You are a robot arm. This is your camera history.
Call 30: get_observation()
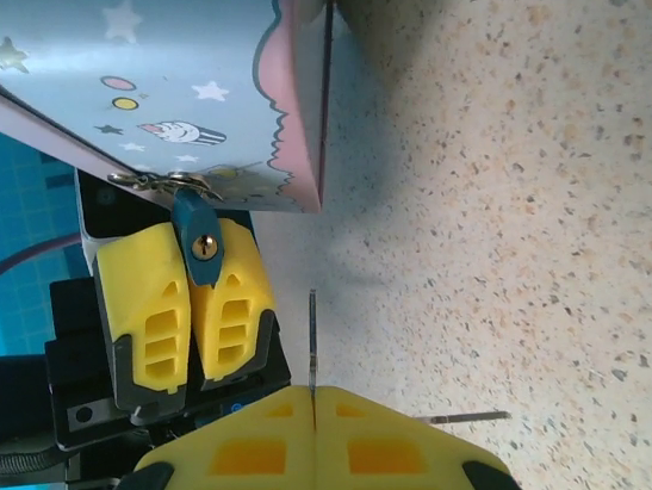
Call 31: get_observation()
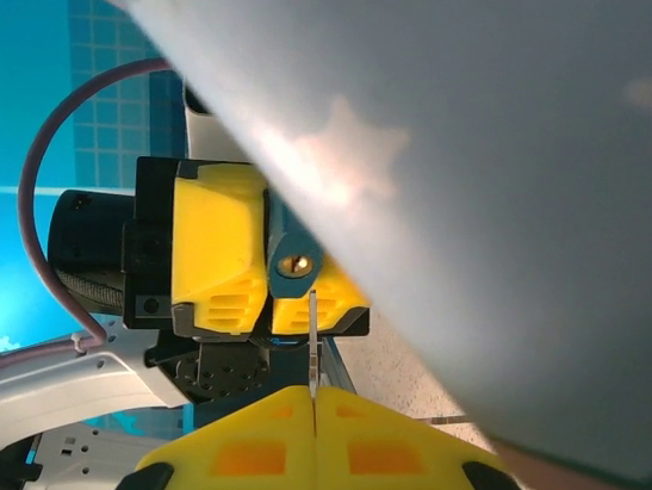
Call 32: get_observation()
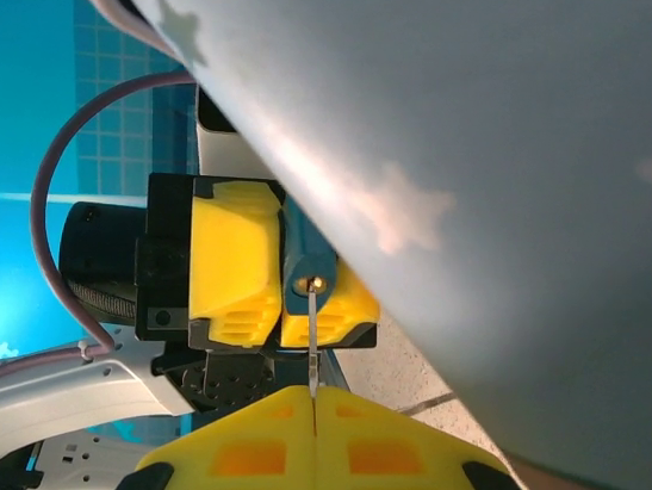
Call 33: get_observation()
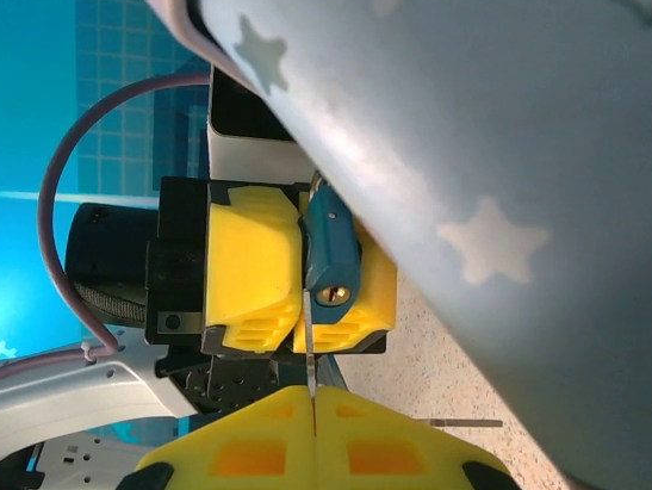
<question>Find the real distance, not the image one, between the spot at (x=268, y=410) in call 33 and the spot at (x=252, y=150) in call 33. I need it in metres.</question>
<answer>Around 0.132 metres</answer>
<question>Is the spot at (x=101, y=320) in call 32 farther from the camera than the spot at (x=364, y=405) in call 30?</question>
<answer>Yes</answer>
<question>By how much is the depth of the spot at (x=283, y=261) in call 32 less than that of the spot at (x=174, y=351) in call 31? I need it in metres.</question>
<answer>0.175 metres</answer>
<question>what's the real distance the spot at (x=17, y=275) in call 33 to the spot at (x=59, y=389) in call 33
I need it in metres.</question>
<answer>Around 0.503 metres</answer>
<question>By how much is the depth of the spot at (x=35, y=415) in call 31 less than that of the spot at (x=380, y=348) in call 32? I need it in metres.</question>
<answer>0.182 metres</answer>
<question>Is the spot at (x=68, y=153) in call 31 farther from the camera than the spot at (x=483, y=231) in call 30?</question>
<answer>Yes</answer>
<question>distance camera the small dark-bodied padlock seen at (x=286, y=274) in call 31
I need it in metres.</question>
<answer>Around 0.107 metres</answer>
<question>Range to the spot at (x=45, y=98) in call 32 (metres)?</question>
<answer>Around 0.658 metres</answer>
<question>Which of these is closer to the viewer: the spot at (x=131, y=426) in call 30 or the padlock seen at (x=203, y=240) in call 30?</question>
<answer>The padlock seen at (x=203, y=240) in call 30</answer>
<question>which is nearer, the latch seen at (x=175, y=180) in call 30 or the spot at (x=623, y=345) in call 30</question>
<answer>The spot at (x=623, y=345) in call 30</answer>
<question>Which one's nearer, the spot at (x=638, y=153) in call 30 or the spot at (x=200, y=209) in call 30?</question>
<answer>The spot at (x=638, y=153) in call 30</answer>
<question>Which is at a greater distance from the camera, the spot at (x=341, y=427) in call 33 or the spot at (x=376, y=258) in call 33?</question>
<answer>The spot at (x=376, y=258) in call 33</answer>
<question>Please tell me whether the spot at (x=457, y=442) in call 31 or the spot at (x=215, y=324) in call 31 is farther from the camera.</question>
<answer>The spot at (x=215, y=324) in call 31</answer>
